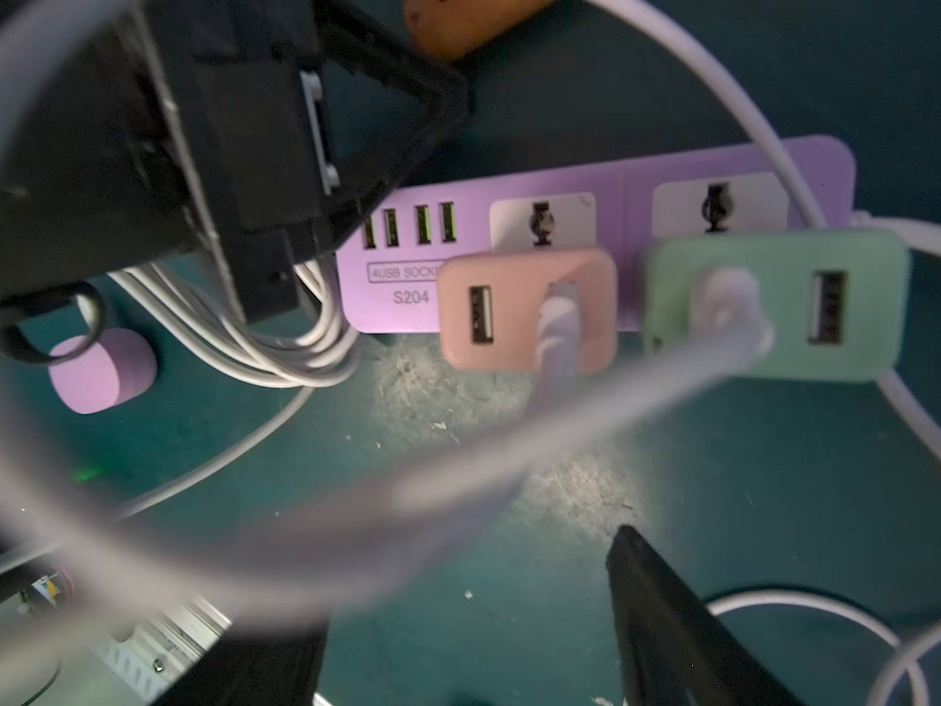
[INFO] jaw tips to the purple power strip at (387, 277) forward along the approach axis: 80 mm
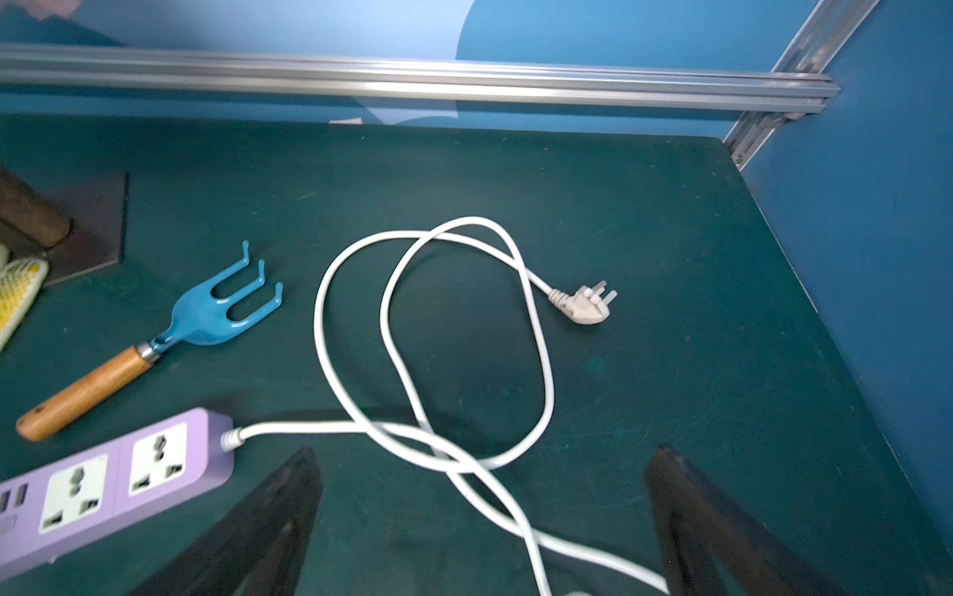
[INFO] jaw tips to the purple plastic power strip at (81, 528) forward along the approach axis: 64 mm
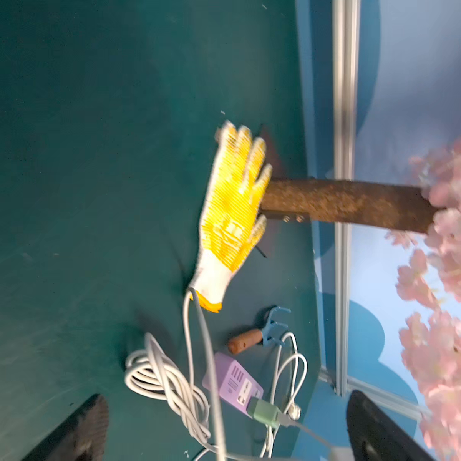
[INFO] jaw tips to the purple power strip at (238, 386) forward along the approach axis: 187 mm
